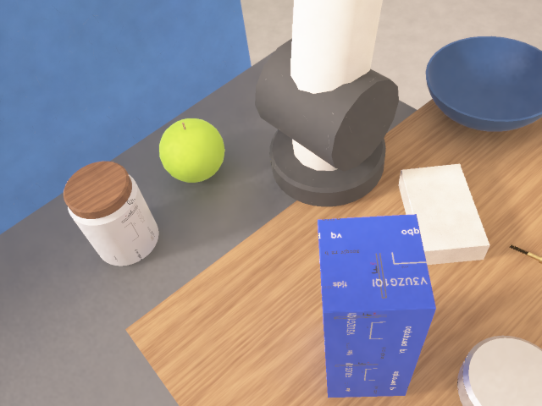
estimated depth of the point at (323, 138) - 52 cm
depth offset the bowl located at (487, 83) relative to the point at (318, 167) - 11 cm
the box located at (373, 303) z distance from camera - 33 cm
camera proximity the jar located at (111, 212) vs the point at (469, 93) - the jar located at (111, 212)
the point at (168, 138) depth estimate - 61 cm
